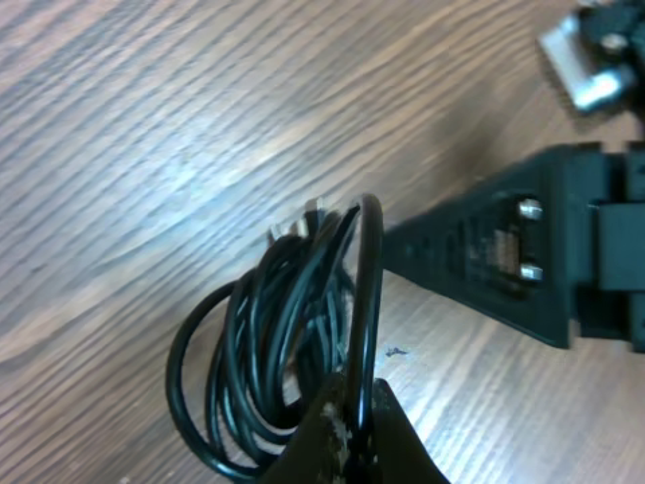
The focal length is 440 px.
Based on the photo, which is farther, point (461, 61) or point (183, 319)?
point (461, 61)

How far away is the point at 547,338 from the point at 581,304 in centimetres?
2.2

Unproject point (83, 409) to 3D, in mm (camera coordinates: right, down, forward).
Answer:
(-107, 76, 208)

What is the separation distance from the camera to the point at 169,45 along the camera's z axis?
234mm

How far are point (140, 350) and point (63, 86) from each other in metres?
0.131

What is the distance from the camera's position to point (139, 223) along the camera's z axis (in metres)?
0.221

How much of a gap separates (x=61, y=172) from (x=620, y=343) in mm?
356

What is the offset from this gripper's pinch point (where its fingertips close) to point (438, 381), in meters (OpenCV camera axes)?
(0.061, 0.048, 0.157)

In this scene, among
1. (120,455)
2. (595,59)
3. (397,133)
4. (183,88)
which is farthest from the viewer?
(397,133)

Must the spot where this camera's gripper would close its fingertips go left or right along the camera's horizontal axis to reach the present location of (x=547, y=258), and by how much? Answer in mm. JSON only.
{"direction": "right", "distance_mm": 66}

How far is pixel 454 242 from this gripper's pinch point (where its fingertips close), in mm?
87

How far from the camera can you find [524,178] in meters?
0.141

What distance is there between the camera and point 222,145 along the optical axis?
0.235 m

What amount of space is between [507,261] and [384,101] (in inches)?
5.75

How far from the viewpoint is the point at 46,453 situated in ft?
0.664

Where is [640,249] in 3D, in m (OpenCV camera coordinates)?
(0.094, 0.002, 0.120)

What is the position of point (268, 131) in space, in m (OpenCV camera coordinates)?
(-0.029, -0.060, 0.242)

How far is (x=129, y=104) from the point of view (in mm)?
226

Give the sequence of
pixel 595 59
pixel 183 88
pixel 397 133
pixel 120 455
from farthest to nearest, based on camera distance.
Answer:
pixel 397 133
pixel 183 88
pixel 120 455
pixel 595 59

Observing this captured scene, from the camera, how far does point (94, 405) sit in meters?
0.209

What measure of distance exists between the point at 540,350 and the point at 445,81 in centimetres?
18.5

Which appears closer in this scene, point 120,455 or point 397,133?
point 120,455

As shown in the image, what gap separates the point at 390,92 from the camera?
26.3cm

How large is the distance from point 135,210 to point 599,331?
209 millimetres

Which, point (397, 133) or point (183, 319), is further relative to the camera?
point (397, 133)

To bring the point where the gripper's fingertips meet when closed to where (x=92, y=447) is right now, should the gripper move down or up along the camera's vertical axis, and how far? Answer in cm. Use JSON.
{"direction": "down", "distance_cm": 5.9}

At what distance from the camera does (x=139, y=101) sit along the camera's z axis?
0.227 meters
